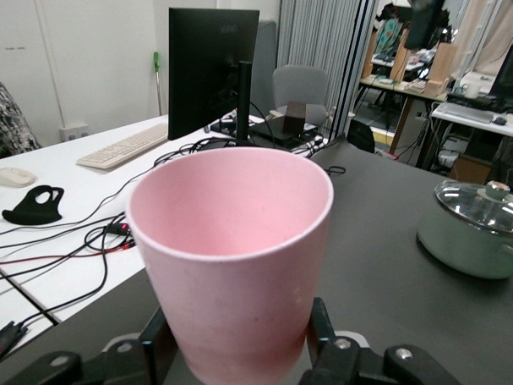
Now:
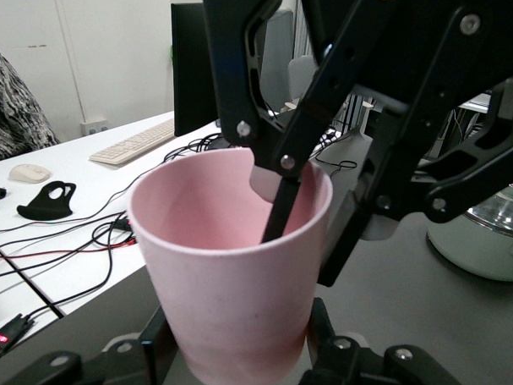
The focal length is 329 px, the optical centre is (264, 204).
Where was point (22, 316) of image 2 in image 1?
[14, 323]
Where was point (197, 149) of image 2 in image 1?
[189, 153]
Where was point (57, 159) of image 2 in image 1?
[42, 163]
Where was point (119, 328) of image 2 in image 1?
[119, 333]
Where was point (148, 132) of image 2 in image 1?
[136, 137]
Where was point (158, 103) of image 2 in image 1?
[141, 109]
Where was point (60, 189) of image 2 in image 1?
[47, 194]
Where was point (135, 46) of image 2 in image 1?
[118, 52]
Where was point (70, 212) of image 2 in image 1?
[59, 217]
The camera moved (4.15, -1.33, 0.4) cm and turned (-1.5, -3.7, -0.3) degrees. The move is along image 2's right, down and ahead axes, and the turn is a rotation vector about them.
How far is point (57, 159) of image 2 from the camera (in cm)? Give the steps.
Same point in image 1: (42, 163)
Lens distortion: small
With the camera's turn undone = (42, 163) rotated by (1.5, 3.7, 0.3) degrees = (71, 155)
Parallax in x = 71 − 57 = 14 px
Pixels from centre = 71 − 264 = -193 px
Depth = (focal length × move right − pixels from centre × move ahead) ÷ parallax = (329 × 4.15 − (-193) × 0.4) ÷ 14 = (1365.35 − (-77.2)) ÷ 14 = 1442.55 ÷ 14 = 103.0 cm
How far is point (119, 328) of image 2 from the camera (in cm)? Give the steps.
Same point in image 1: (119, 333)
Lens distortion: small
With the camera's turn undone = (119, 333) rotated by (1.5, 3.7, 0.3) degrees = (144, 319)
Parallax in x = 144 − 119 = 25 px
Pixels from centre = 144 − 264 = -120 px
Depth = (focal length × move right − pixels from centre × move ahead) ÷ parallax = (329 × 4.15 − (-120) × 0.4) ÷ 25 = (1365.35 − (-48)) ÷ 25 = 1413.35 ÷ 25 = 56.5 cm
